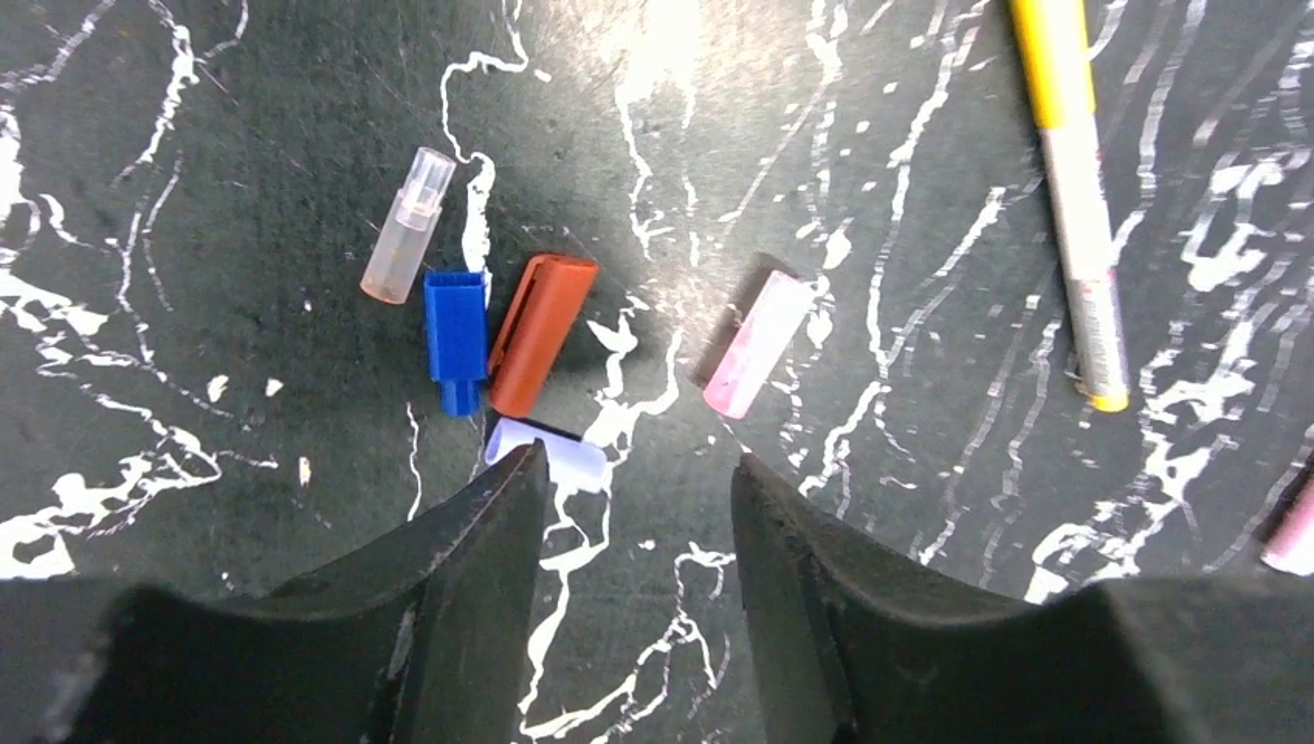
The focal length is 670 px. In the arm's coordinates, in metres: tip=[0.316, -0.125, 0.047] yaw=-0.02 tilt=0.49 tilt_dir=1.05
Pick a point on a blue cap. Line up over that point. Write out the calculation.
Blue cap: at (453, 287)
Going straight down, the gripper lands at: (607, 397)
Gap right in the image ≈ -0.036 m
Gap up in the image ≈ 0.036 m
Image right, in the arm's axes = (cos(yaw), sin(yaw)) = (cos(-0.02), sin(-0.02)) = (1.000, -0.020)
Image up, in the arm's axes = (-sin(yaw), cos(yaw)) = (0.020, 1.000)
Move = gap right × image right + gap up × image up = -0.036 × (1.000, -0.020) + 0.036 × (0.020, 1.000) = (-0.035, 0.037) m
Goal = tip + move = (0.316, -0.125) + (-0.035, 0.037) = (0.281, -0.088) m
Length of the move = √((-0.035)² + 0.037²) = 0.051 m
Lined up to begin with (within 0.02 m)? 0.051 ≥ 0.02, so no
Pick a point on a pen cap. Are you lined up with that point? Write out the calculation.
Pen cap: at (553, 282)
Going straight down, the gripper lands at: (607, 397)
Gap right in the image ≈ -0.014 m
Gap up in the image ≈ 0.036 m
Image right, in the arm's axes = (cos(yaw), sin(yaw)) = (cos(-0.02), sin(-0.02)) = (1.000, -0.020)
Image up, in the arm's axes = (-sin(yaw), cos(yaw)) = (0.020, 1.000)
Move = gap right × image right + gap up × image up = -0.014 × (1.000, -0.020) + 0.036 × (0.020, 1.000) = (-0.013, 0.036) m
Goal = tip + move = (0.316, -0.125) + (-0.013, 0.036) = (0.303, -0.089) m
Length of the move = √((-0.013)² + 0.036²) = 0.038 m
Lined up (within 0.02 m)? 0.038 ≥ 0.02, so no
